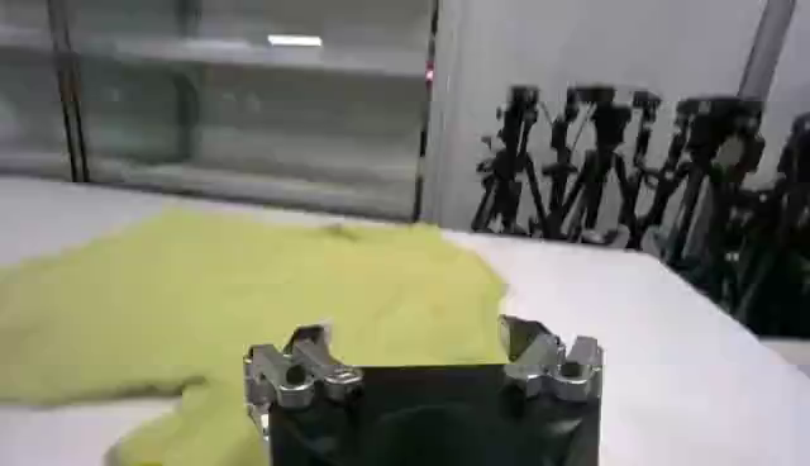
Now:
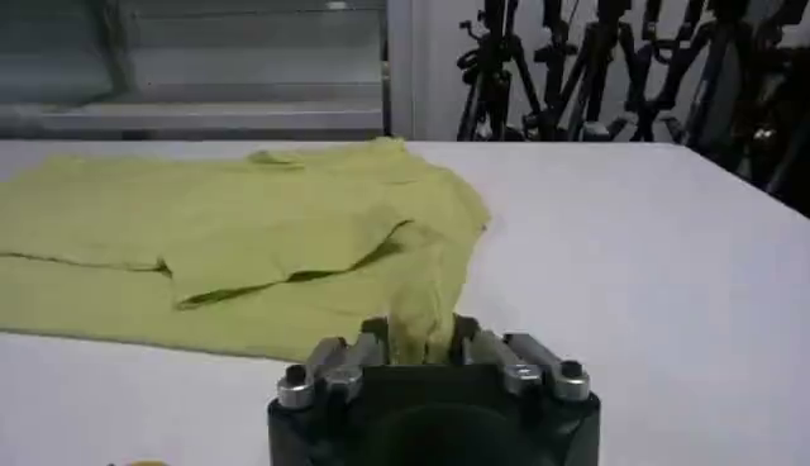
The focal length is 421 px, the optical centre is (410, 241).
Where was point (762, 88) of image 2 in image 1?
[730, 219]
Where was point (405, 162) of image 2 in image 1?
[442, 243]
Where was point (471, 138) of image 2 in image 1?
[485, 229]
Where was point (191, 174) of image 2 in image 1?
[281, 231]
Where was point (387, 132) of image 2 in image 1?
[416, 218]
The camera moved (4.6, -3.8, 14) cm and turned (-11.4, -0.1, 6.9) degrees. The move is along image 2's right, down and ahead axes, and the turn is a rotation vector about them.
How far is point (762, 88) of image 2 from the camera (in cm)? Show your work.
In image 1: (730, 219)
Lens distortion: small
Without the rotation = (730, 219) rotated by (11.4, 0.1, -6.9) degrees = (734, 92)
Shift in x = 734 - 762 = -28 px
Pixels from centre = 734 - 410 = 324 px
Depth = (focal length * move right - pixels from centre * move ahead) / shift = (421 * 4.6 - 324 * 14) / (-28) = (1936.6 - 4536) / (-28) = -2599.4 / (-28) = 92.8 cm
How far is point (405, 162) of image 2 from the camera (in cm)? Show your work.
In image 1: (442, 243)
Lens distortion: small
Without the rotation = (442, 243) rotated by (11.4, 0.1, -6.9) degrees = (438, 154)
Shift in x = 438 - 405 = 33 px
Pixels from centre = 438 - 410 = 28 px
Depth = (focal length * move right - pixels from centre * move ahead) / shift = (421 * 4.6 - 28 * 14) / 33 = (1936.6 - 392) / 33 = 1544.6 / 33 = 46.8 cm
